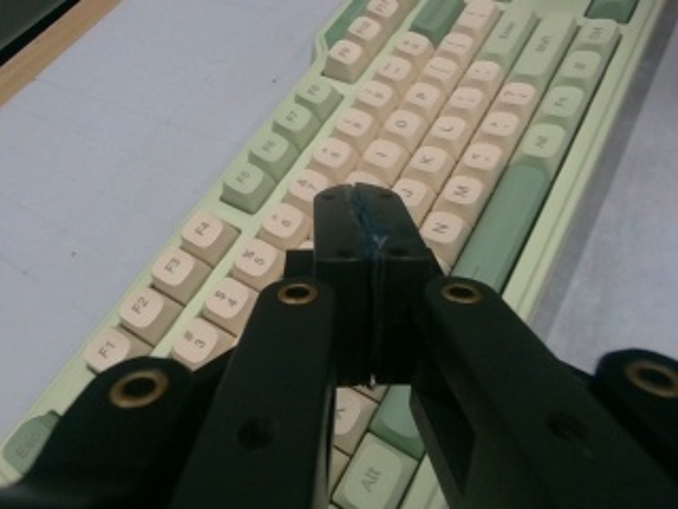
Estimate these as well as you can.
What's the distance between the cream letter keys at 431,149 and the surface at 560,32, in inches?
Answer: 3.5in
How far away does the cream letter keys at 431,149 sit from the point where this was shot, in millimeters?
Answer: 192mm
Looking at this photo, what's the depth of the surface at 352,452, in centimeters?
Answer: 14.2cm
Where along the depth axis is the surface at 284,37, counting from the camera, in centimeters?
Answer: 31.0cm
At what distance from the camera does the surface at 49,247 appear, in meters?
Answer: 0.251m
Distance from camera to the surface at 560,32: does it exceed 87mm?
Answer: yes
